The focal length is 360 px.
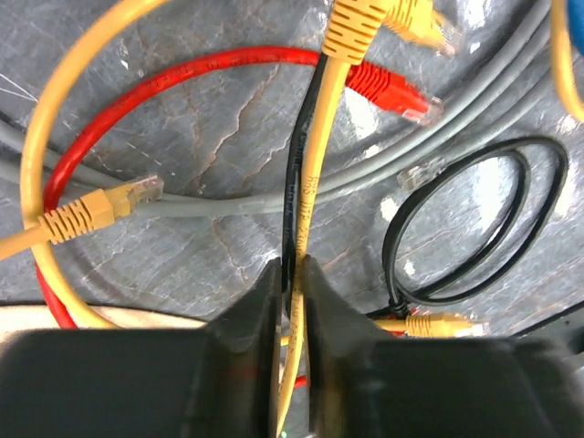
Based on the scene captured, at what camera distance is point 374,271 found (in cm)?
22.1

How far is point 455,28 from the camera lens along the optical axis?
0.15 metres

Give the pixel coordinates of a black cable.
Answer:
[294,172]

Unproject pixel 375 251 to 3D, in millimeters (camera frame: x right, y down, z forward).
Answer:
(46, 18, 212)

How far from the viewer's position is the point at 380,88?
5.74 inches

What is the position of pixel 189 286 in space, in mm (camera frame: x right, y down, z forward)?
(-58, 35, 191)

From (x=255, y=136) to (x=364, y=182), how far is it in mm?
60

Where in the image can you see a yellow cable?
(315, 172)

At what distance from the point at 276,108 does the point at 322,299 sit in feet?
0.29

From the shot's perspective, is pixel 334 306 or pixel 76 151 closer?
pixel 334 306

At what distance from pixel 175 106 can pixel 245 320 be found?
0.09m

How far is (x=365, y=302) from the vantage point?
9.6 cm

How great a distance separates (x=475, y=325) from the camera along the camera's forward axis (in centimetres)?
28.7

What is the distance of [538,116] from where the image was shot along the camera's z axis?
18.7 cm

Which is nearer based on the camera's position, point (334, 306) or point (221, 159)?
point (334, 306)

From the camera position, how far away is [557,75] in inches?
5.59

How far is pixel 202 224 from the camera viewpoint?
0.566ft

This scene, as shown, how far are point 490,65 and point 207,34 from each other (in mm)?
124

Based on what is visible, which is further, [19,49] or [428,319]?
[428,319]
